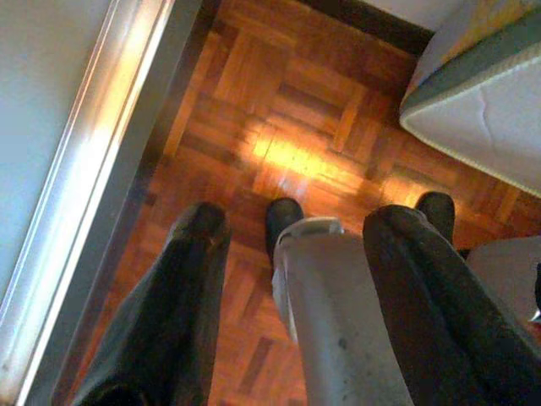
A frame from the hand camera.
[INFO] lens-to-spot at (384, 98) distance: 0.609 m
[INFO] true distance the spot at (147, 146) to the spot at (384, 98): 0.410 m
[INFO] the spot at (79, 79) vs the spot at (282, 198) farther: the spot at (282, 198)
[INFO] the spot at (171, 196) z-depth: 0.606 m
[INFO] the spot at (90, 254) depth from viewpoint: 0.512 m
